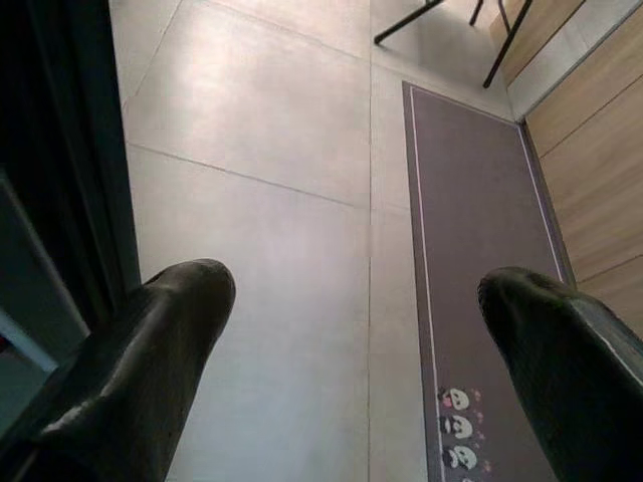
Question: Estimate how far the spot at column 172, row 41 lies from the tile floor at pixel column 272, row 251 in the physical scene. [centimetres]
Answer: 61.9 centimetres

Question: Looking at this photo, is the tile floor at pixel column 272, row 251 farther from the camera than the spot at column 172, row 41? Yes or no?
Answer: No

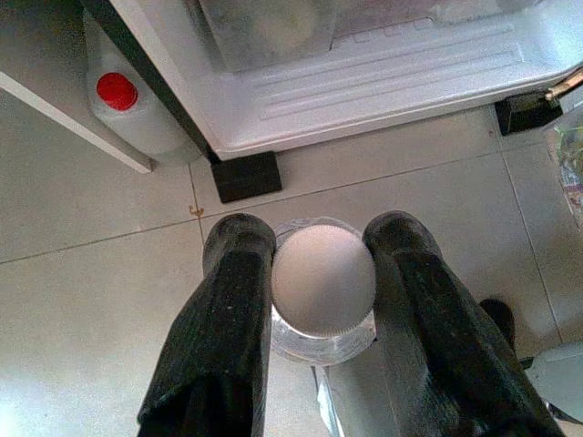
Question: Estimate how far the red-capped jug at pixel column 127, row 106 lies from the white cap at pixel column 323, row 277 in the physical scene. [centimetres]
Answer: 46.7 centimetres

Question: Looking at this photo, is the spot at column 162, row 106 farther from the camera than the spot at column 305, row 246? Yes or no?
Answer: Yes

